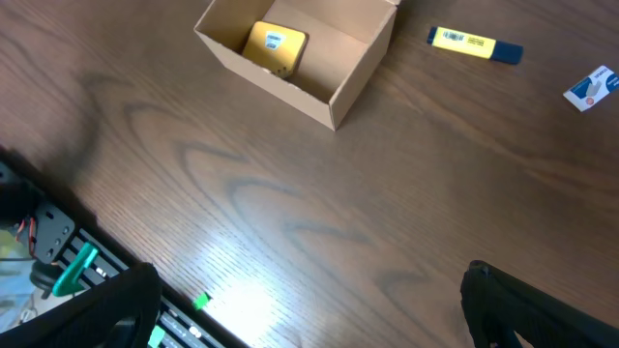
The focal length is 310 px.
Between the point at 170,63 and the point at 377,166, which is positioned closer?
the point at 377,166

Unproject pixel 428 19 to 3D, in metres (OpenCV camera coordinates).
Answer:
(0.170, -0.212, 0.432)

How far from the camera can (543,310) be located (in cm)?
6.6

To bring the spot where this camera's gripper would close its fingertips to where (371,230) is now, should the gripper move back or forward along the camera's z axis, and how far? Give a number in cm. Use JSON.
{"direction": "forward", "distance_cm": 30.8}

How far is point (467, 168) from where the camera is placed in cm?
39.7

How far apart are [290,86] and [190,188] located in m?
0.21

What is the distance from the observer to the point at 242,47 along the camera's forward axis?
18.30 inches

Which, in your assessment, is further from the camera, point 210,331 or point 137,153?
point 137,153

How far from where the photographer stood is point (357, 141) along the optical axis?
1.382ft

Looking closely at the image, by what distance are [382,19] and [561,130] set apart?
0.26 meters

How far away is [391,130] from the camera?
1.369 feet

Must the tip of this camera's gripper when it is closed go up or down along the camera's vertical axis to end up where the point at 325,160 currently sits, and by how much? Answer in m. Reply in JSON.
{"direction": "up", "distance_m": 0.050}

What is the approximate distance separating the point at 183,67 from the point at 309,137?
22.6cm

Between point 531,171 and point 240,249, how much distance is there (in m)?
0.38

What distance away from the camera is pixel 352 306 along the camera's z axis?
0.39 metres

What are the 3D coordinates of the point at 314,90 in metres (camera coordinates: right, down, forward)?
(0.011, -0.114, 0.437)

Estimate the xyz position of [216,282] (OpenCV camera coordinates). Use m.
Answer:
(-0.121, 0.148, 0.420)

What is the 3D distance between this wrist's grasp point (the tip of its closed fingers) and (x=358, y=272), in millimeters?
323

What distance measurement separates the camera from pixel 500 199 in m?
0.39

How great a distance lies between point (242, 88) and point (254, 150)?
95 mm

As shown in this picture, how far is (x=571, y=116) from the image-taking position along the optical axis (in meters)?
0.39

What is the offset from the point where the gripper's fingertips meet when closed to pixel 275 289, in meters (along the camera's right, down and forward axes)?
(-0.041, 0.118, 0.314)

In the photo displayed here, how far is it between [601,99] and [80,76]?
0.73 metres

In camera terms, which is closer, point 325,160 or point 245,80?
point 325,160

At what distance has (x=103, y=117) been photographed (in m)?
0.48
